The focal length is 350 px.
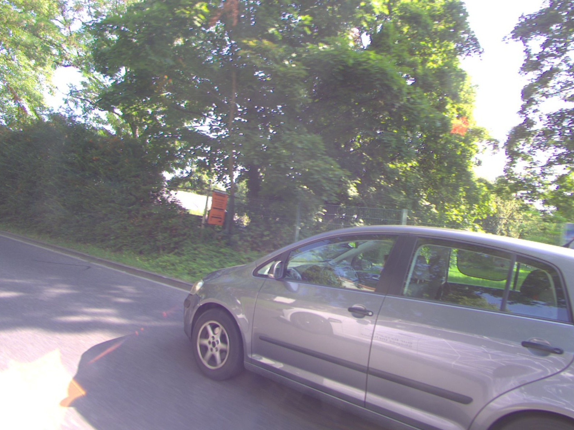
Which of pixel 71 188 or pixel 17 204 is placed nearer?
pixel 71 188

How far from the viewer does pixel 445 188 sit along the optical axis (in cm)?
1465

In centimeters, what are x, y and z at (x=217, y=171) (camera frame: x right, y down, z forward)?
(-245, -150, 1277)

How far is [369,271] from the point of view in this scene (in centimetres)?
402

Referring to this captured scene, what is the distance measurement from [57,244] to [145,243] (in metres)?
3.19

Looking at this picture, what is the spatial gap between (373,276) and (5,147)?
14.3 meters

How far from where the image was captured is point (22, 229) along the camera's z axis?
1250cm

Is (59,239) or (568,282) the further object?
(59,239)

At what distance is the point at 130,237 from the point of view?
9.81 metres

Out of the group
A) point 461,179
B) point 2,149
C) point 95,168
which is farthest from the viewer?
point 2,149

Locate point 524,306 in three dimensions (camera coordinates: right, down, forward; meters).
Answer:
(2.16, 0.80, 3.08)

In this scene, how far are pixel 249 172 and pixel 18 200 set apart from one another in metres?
7.83

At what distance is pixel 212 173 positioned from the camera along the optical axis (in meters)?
12.8

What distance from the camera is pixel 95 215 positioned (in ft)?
34.1

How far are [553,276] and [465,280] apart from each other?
574 mm

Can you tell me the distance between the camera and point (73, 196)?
434 inches

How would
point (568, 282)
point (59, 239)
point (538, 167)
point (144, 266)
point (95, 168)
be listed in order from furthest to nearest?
point (538, 167) > point (59, 239) > point (95, 168) > point (144, 266) > point (568, 282)

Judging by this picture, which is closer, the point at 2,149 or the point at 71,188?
the point at 71,188

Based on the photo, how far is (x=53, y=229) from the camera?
38.0 feet

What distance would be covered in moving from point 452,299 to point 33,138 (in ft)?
46.1

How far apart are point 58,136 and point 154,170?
4.75 meters

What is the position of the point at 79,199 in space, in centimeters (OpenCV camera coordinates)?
(-622, -44, 1104)

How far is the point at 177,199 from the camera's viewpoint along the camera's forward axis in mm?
9765
